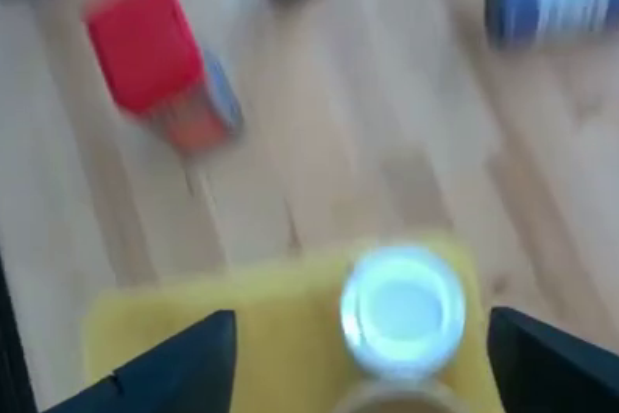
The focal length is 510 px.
[request] Forward gap along the tool axis between gripper tips and the paprika tin at (167, 83)?
A) 0.08 m B) 0.27 m C) 0.15 m
[reply] C
[request] I'm aiming for the paprika tin at (167, 83): left or right from here?
A) right B) left
[reply] B
[request] How far up or down in the gripper frame must the TCP shift to be aligned with the paprika tin at (167, 83)?
A) up: 0.04 m B) down: 0.04 m
[reply] A
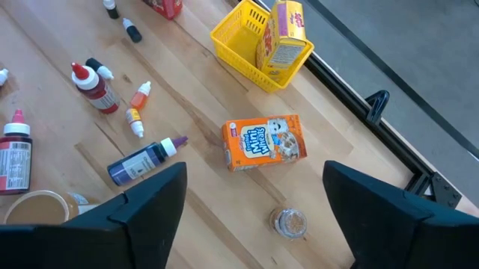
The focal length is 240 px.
[request] Forward gap along the tool axis between gripper tips and the orange box at (263, 140)?
A) 0.25 m B) 0.16 m
[reply] A
[request] I'm aiming for the small jar at (287, 219): left or right from here?
A) left B) right
[reply] B
[request] How far up or down in the gripper frame must the TCP shift to be aligned with the small jar at (287, 219)?
A) up: 0.18 m B) down: 0.18 m
[reply] B
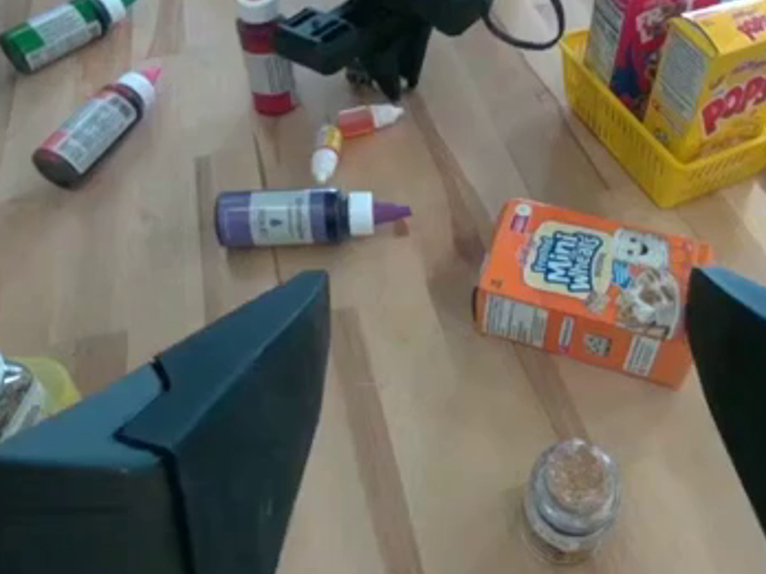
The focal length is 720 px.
[request] Forward gap along the tool axis between gripper tips and the purple bottle at (269, 218)?
A) 0.30 m B) 0.08 m C) 0.15 m D) 0.04 m
[reply] A
[request] I'm aiming for the red-capped bottle at (269, 69): left or right from here?
A) left B) right
[reply] A
